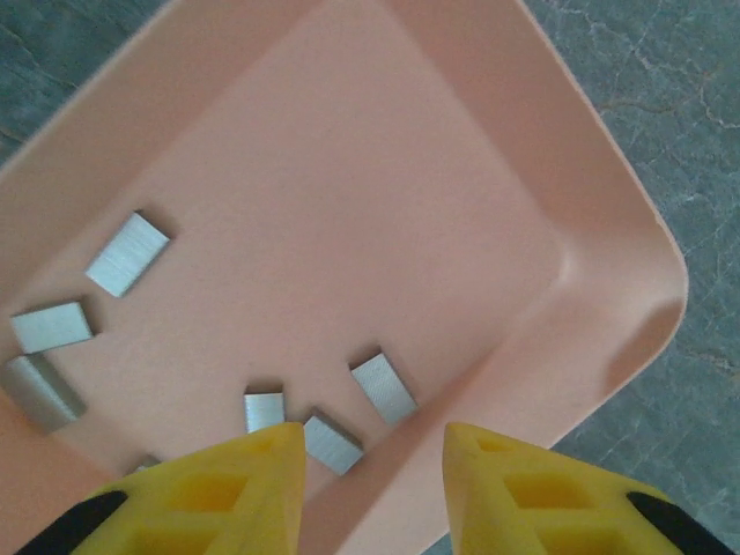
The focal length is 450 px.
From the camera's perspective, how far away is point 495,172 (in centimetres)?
14.2

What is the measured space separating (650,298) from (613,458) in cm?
9.5

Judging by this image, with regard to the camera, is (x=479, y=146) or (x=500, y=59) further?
(x=479, y=146)

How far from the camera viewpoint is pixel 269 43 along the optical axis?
12.6 cm

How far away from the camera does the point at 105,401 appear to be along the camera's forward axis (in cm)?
14.6

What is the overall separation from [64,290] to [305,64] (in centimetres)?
9.9

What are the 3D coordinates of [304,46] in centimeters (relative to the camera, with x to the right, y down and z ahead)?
(-2.0, -6.4, 12.7)

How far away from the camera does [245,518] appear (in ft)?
0.189

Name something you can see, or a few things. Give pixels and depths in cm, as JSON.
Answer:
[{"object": "staples", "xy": [383, 387], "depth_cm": 15.0}]

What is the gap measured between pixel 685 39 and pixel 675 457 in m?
0.154

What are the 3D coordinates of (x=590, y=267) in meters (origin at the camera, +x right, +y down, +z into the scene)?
(0.069, -0.002, 0.143)

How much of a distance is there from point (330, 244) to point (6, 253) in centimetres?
9.1

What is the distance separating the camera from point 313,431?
0.150m

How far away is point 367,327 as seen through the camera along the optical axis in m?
0.149

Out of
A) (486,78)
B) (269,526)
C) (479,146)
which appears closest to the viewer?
(269,526)

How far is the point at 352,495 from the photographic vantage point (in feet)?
0.482

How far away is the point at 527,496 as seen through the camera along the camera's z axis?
0.071 metres

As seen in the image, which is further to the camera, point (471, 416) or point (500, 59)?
point (471, 416)
